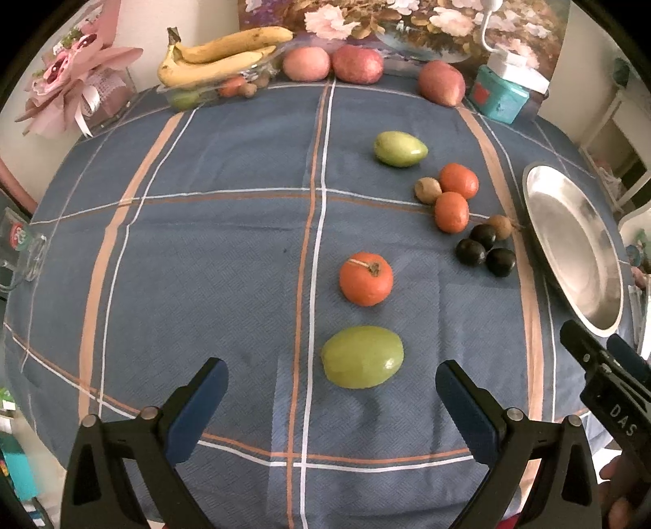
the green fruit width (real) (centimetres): 5.1
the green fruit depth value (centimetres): 14.0
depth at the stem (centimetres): 16.0
